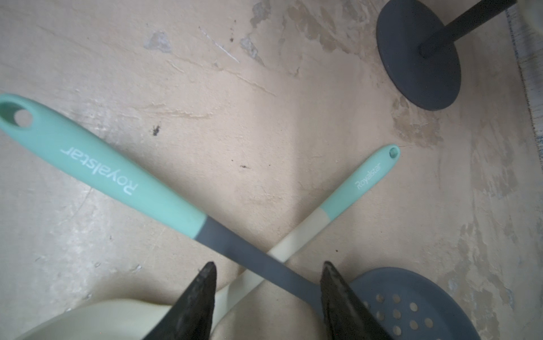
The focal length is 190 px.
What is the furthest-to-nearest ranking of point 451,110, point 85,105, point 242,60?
point 451,110 → point 242,60 → point 85,105

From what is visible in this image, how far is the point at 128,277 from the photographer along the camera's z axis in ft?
0.386

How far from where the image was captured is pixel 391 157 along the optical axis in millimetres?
194

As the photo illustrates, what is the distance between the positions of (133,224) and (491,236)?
1.241ft

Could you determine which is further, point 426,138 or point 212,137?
point 426,138

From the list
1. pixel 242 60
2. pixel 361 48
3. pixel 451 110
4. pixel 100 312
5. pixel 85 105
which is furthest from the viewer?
pixel 451 110

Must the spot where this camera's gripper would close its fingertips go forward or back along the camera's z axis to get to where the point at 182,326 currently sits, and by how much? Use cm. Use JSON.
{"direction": "back", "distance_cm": 3.5}

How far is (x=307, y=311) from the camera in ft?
0.490

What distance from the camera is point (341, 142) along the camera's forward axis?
0.601ft

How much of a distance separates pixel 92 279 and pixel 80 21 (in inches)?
6.18

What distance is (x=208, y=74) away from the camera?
0.152 meters

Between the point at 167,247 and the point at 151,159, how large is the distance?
5.6 centimetres

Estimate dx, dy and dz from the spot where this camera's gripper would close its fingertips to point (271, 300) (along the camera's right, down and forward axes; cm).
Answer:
(0.2, 4.1, 4.7)

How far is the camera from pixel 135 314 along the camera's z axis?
10.8 centimetres

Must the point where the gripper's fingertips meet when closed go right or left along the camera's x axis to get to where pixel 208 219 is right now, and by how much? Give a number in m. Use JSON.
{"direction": "left", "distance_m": 0.037}

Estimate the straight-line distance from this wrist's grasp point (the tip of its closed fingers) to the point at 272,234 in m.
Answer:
0.055

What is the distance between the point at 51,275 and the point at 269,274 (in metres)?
0.126

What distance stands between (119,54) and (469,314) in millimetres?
395

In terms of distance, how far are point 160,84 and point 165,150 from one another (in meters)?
0.047

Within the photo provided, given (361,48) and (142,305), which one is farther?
(361,48)

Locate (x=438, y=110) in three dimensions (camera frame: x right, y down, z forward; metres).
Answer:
(0.212, -0.067, 0.236)

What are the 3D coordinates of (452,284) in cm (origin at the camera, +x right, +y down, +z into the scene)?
(19.6, 11.5, 20.2)

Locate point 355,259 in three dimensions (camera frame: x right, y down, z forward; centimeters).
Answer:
(7.7, 7.5, 16.9)

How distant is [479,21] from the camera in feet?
0.615

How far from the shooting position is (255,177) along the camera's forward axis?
0.152 m

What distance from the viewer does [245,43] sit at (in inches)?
6.55

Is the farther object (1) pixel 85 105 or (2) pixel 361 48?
(2) pixel 361 48
